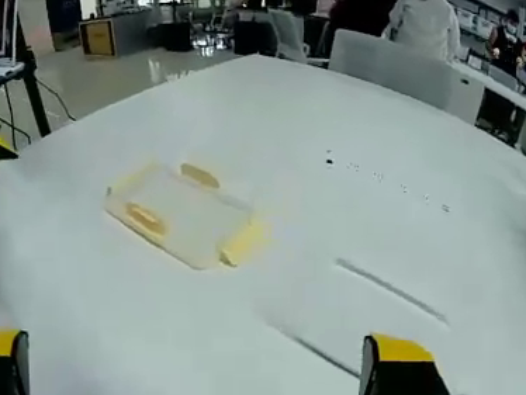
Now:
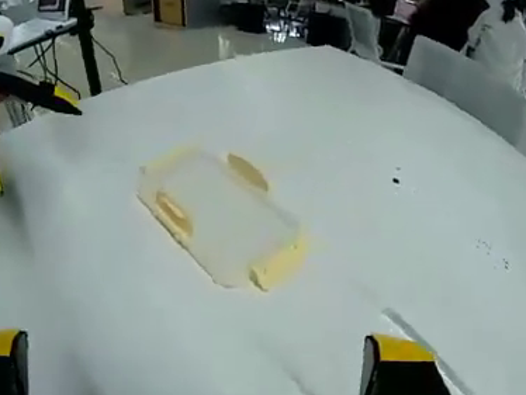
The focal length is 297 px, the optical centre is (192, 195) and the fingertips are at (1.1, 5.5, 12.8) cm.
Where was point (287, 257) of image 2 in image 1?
[247, 236]
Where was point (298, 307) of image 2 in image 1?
[265, 272]
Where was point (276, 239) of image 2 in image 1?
[234, 224]
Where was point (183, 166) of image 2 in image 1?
[145, 180]
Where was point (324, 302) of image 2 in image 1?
[286, 265]
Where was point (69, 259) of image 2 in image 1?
[56, 277]
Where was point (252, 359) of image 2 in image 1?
[235, 319]
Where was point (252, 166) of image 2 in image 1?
[202, 170]
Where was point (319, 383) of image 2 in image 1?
[297, 323]
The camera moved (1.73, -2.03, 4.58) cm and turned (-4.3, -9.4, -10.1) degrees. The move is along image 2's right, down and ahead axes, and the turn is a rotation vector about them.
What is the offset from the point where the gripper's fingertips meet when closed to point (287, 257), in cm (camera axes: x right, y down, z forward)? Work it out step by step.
Match in image 1: (247, 236)
Lens distortion: too large to triangulate
Depth by eye ≈ 25.8 cm
Right of the camera ≈ 8.6 cm
Down from the camera ≈ 5.6 cm
From the fingertips = (right, down, depth) - fingertips = (8.6, 5.6, 25.8) - (1.1, 5.5, 12.8) = (7.5, 0.1, 13.0) cm
If I closed now, would that point be between the fingertips? no
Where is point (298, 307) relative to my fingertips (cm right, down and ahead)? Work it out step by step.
Match in image 1: (265, 272)
Lens distortion: too large to triangulate
Depth by eye ≈ 22.2 cm
Right of the camera ≈ 8.8 cm
Down from the camera ≈ 9.2 cm
From the fingertips = (right, down, depth) - fingertips = (8.8, 9.2, 22.2) - (1.1, 5.5, 12.8) = (7.7, 3.7, 9.4) cm
If I closed now, would that point be between the fingertips? no
